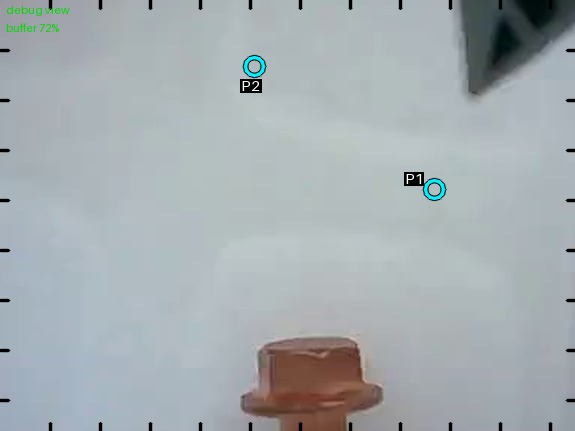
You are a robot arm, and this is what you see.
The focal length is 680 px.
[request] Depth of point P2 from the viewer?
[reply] Close to 21.8 cm.
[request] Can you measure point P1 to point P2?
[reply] That's roughly 7.0 cm.
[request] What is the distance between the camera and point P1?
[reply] The depth is 22.3 cm.
